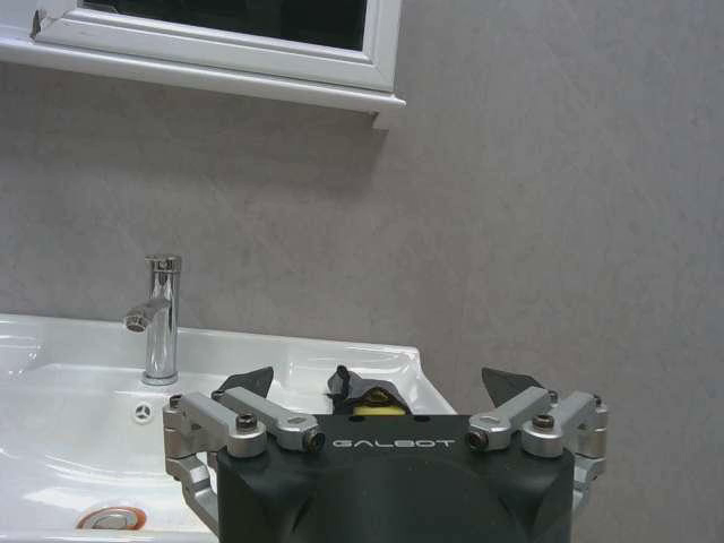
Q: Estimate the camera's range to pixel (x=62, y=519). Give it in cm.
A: Looks like 51.7 centimetres.
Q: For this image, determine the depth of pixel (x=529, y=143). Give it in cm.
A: It's roughly 75.4 centimetres from the lens.
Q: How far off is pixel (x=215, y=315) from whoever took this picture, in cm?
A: Approximately 73.3 centimetres.
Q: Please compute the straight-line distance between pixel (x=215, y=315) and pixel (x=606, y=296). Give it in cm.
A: About 69.2 centimetres apart.
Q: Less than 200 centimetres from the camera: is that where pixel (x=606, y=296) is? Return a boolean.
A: True
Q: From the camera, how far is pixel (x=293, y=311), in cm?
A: Roughly 74.5 centimetres.
